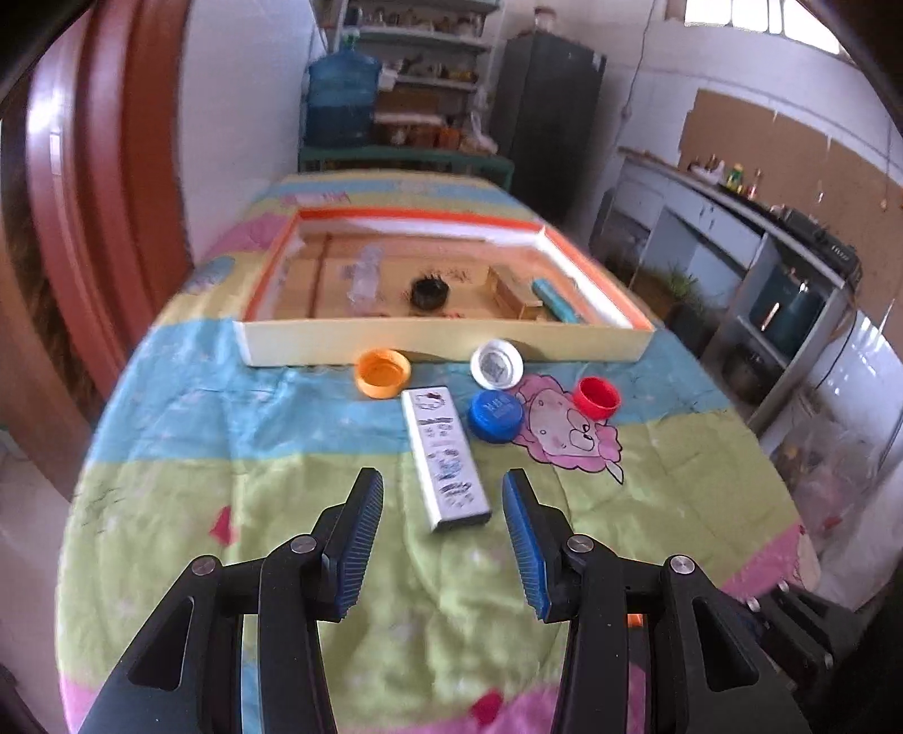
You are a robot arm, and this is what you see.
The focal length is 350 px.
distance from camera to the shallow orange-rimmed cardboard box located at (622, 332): 24 cm
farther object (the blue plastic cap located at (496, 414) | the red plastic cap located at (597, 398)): the red plastic cap
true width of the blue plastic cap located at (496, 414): 3 cm
